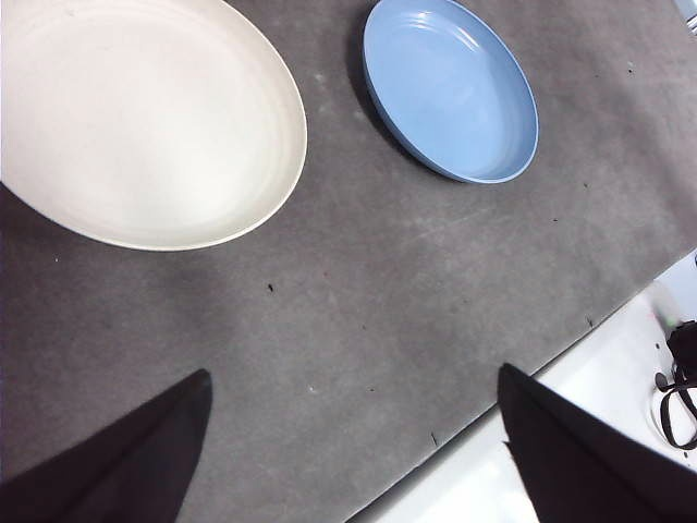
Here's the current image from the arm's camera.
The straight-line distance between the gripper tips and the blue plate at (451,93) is 41.7 centimeters.
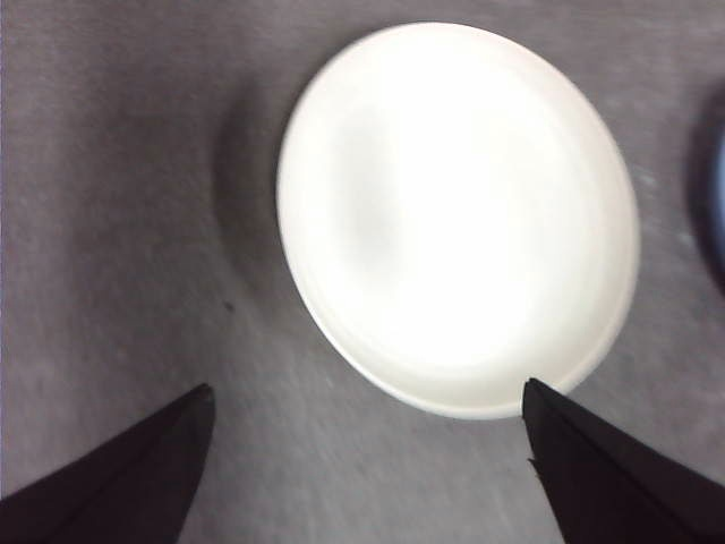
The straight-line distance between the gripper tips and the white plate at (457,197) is 19.0 centimeters.
